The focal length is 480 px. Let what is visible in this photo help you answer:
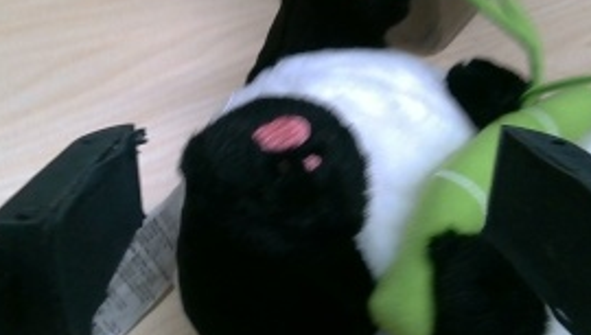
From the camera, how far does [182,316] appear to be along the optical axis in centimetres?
20.5

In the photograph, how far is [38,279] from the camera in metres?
0.07

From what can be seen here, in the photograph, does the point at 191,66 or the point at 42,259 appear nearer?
the point at 42,259

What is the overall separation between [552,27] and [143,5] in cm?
33.9

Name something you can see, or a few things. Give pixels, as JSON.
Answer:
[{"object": "toy panda", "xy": [327, 228]}]

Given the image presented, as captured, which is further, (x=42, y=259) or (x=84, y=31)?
(x=84, y=31)

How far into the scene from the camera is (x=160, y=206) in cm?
22.6

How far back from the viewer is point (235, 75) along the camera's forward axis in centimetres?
28.3

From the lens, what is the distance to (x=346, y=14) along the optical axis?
191mm

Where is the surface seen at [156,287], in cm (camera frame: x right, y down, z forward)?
(-6.0, 5.2, 20.8)

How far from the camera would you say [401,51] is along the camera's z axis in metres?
0.34

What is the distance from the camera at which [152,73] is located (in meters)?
0.27

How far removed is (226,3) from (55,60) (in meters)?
0.12

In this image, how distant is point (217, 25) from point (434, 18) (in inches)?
5.56

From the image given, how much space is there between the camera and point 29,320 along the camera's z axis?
6.9 centimetres

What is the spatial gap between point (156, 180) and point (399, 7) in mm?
139

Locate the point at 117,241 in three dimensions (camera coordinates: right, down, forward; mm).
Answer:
(-33, 14, 87)

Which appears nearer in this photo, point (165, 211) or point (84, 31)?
point (165, 211)
